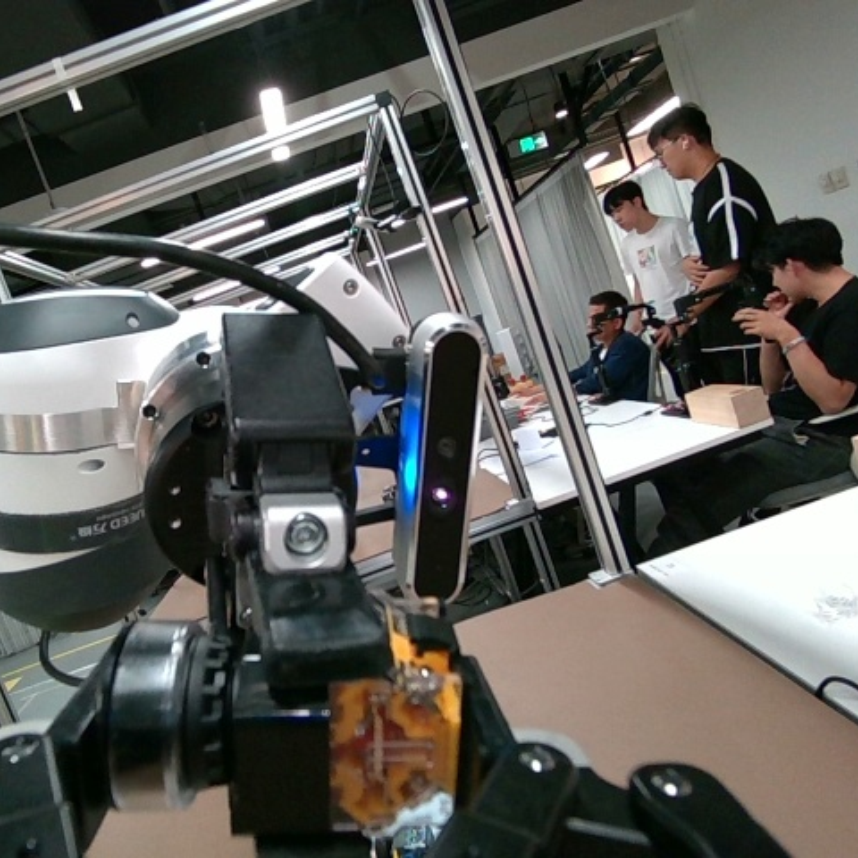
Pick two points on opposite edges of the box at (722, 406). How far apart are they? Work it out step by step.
Physical span ≈ 24.5 cm
Endpoints: (687, 406), (767, 406)
Span in pixels = 767 - 687 = 80 px
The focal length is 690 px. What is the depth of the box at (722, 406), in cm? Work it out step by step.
Depth = focal length × physical span / span in pixels = 690 × 24.5 / 80 = 211.3 cm
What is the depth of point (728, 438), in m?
1.976
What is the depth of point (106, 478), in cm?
26.4
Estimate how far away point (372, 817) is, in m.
0.124
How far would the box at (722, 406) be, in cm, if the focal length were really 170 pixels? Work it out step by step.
Depth = focal length × physical span / span in pixels = 170 × 24.5 / 80 = 52.1 cm
